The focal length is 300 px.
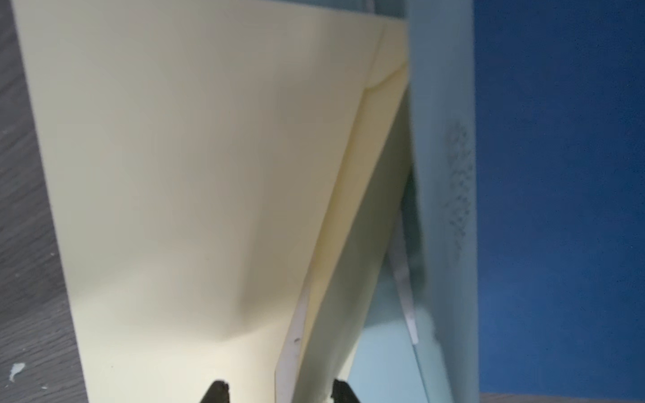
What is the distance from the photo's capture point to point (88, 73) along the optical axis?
0.250 ft

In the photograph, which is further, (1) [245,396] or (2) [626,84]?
(1) [245,396]

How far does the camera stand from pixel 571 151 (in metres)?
0.087

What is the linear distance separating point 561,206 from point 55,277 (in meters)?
0.166

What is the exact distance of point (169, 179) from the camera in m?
0.086

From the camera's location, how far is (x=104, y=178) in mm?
86

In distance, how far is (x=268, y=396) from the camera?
0.120 m

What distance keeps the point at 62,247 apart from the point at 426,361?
0.445ft

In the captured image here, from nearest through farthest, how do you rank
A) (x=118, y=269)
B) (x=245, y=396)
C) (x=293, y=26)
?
(x=293, y=26) → (x=118, y=269) → (x=245, y=396)

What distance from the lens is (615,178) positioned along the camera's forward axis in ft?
0.295

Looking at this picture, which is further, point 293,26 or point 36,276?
point 36,276

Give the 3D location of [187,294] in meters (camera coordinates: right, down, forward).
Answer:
(-0.049, 0.031, 0.101)

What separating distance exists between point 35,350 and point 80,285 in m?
0.048

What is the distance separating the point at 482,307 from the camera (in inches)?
4.07

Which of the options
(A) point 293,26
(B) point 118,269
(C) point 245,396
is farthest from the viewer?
(C) point 245,396

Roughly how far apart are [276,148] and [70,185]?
0.067m

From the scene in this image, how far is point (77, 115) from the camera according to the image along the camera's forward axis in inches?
3.14

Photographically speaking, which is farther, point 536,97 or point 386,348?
point 386,348

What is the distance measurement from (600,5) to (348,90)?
0.055 metres

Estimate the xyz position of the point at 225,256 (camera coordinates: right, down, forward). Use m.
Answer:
(-0.032, 0.017, 0.096)

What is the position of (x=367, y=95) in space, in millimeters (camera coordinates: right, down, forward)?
(11, -25, 80)

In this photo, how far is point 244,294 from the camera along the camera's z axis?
0.101 meters

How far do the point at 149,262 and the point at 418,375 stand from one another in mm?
106
